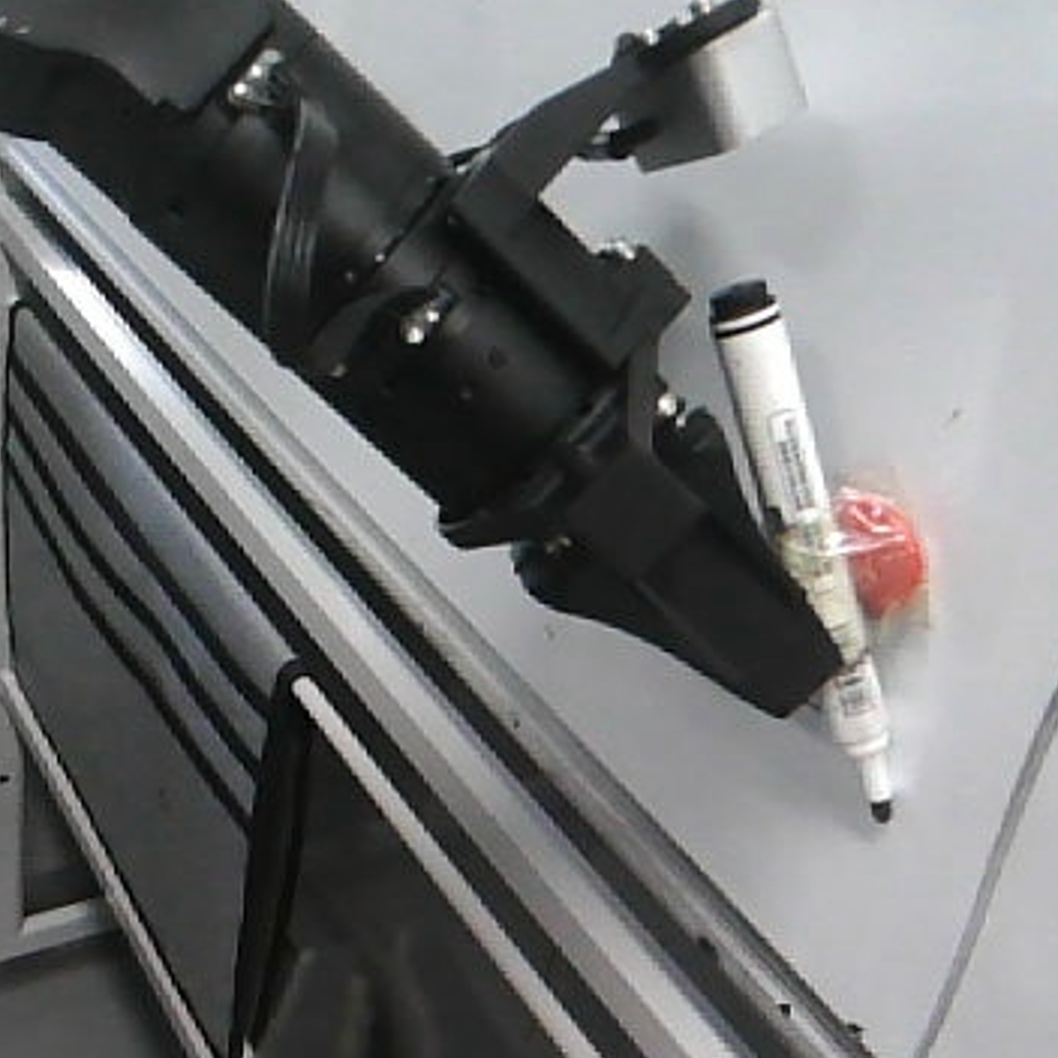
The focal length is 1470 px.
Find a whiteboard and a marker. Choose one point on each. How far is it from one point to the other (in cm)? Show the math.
Whiteboard: pixel (1041, 229), depth ≈ 29.8 cm
Marker: pixel (746, 320), depth ≈ 33.2 cm
Difference across the image ≈ 5.1 cm
Depth difference = 33.2 - 29.8 = 3.4 cm
Distance = sqrt(difference across the image^2 + depth difference^2) = sqrt(5.1^2 + 3.4^2) = 6.1 cm
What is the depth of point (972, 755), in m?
0.337
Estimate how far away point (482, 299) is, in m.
0.299
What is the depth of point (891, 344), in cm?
33.5
